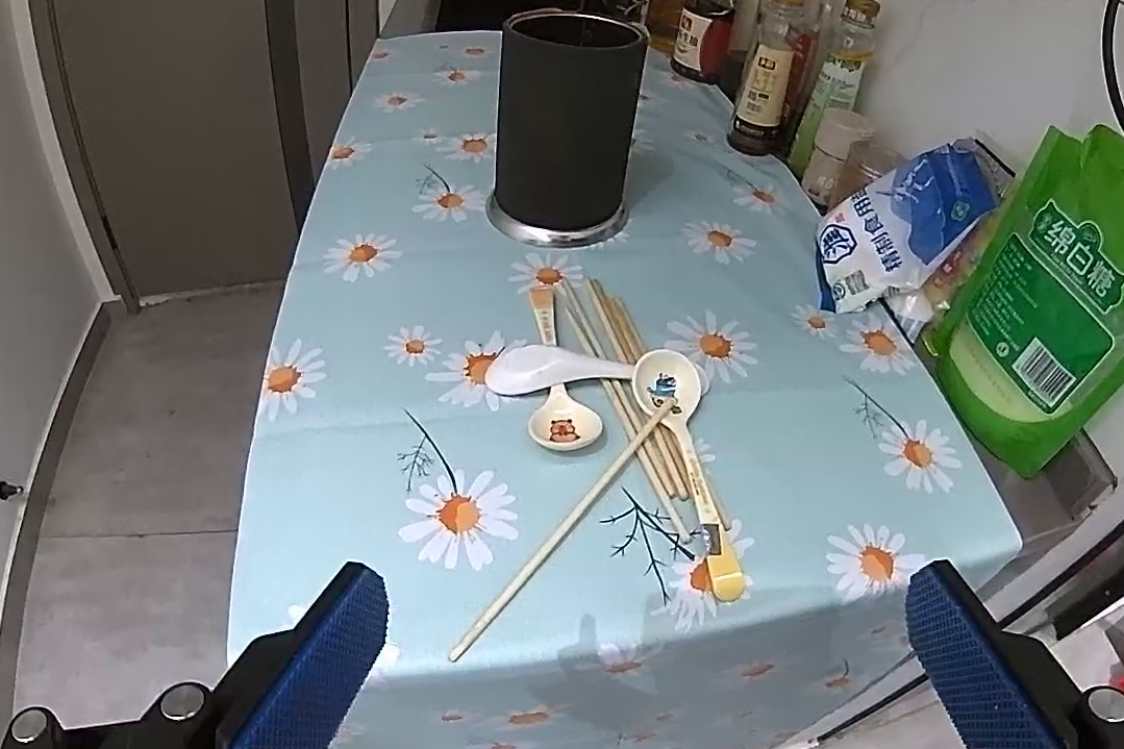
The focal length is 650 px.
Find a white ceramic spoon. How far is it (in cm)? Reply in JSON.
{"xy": [524, 369], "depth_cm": 38.2}
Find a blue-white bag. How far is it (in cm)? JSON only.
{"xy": [904, 221], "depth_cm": 48.5}
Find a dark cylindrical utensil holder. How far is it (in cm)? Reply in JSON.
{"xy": [570, 126], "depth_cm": 43.2}
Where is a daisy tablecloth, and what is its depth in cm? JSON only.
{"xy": [357, 361], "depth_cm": 38.7}
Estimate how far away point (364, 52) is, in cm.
123.1
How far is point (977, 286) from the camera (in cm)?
43.5
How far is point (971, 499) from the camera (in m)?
0.390
